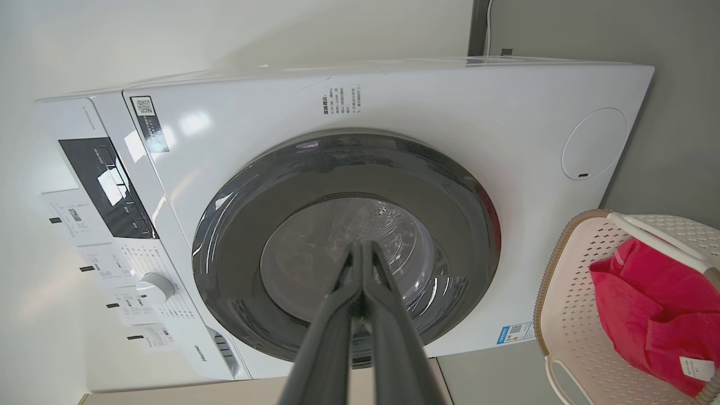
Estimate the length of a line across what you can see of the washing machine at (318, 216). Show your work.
Actual size ≈ 86.8 cm
Endpoints: (114, 236), (606, 188)
Size in the image = √((606 - 114)² + (236 - 188)²) = 494 px
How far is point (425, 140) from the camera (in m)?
0.402
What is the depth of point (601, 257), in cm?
45.1
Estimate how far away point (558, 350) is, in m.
0.495
